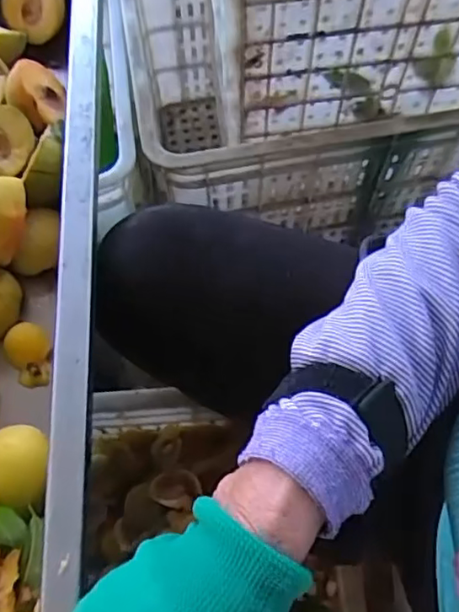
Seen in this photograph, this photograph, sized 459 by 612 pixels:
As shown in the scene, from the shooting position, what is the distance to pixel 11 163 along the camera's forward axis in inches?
17.14

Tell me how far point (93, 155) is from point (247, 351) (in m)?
0.168

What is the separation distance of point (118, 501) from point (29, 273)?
23.6 centimetres

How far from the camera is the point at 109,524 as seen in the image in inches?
20.39

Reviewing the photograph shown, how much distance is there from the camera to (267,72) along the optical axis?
59.4cm

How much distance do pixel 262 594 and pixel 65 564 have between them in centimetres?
13.7

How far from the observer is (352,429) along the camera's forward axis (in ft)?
0.804

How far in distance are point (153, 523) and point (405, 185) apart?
0.480 metres

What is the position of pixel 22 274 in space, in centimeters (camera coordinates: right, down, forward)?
(-14.7, -2.2, 42.5)

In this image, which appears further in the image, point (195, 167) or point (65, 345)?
point (195, 167)

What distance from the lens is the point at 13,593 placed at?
332mm

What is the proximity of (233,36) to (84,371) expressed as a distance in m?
0.352

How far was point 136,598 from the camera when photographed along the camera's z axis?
22.4 centimetres

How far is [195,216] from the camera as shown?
400 mm

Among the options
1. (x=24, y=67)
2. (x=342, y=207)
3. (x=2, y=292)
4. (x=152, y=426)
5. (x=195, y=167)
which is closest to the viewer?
(x=2, y=292)

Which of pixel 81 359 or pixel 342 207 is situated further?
pixel 342 207

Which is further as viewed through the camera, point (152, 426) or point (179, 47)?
point (179, 47)

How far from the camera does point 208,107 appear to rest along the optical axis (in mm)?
915

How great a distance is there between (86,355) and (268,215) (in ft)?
1.493

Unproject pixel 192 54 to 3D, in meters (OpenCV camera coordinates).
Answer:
(-0.052, -0.345, 0.848)

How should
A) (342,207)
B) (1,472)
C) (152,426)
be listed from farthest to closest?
(342,207) → (152,426) → (1,472)

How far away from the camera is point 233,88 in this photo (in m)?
0.607

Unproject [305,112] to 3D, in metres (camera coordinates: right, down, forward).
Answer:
(0.079, -0.202, 0.651)
